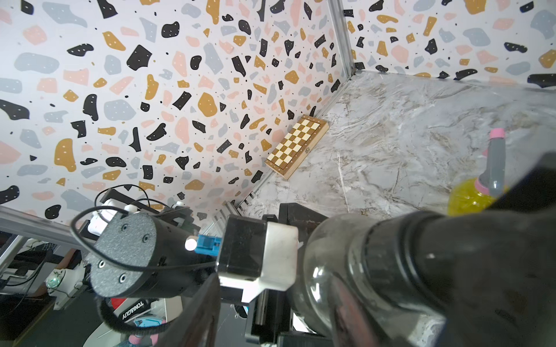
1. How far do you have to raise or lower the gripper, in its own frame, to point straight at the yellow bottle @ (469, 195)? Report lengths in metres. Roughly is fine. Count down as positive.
0.09
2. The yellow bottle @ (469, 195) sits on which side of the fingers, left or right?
right
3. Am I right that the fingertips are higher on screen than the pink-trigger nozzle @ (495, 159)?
no
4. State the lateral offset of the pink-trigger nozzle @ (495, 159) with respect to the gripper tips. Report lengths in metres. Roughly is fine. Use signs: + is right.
0.31
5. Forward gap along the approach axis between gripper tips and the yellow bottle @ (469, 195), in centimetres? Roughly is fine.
22
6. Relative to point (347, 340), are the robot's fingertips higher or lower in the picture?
higher
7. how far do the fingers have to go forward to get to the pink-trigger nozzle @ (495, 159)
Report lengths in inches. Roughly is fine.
8
